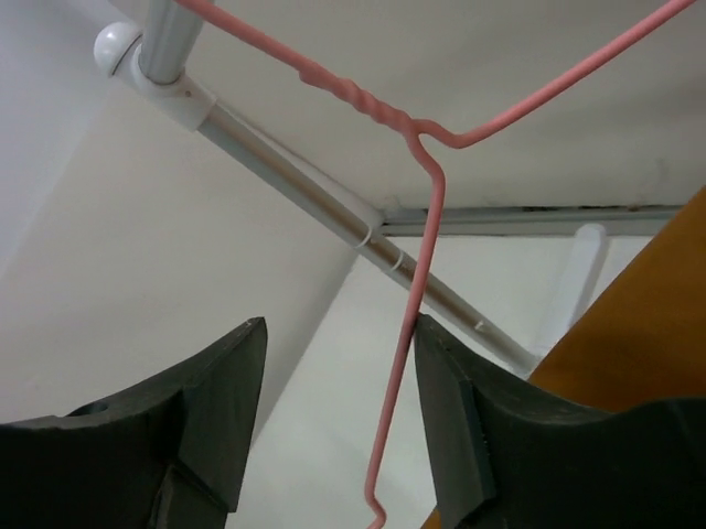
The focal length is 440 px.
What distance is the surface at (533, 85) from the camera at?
Roughly 43.1 cm.
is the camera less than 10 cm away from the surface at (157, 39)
No.
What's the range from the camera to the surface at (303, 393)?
Roughly 82.7 cm.
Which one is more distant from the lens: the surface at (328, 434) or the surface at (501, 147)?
The surface at (328, 434).
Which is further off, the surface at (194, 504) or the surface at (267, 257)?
The surface at (267, 257).
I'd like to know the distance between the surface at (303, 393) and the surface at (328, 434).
Roughly 13.7 cm.
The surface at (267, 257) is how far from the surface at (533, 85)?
Roughly 60.6 cm.
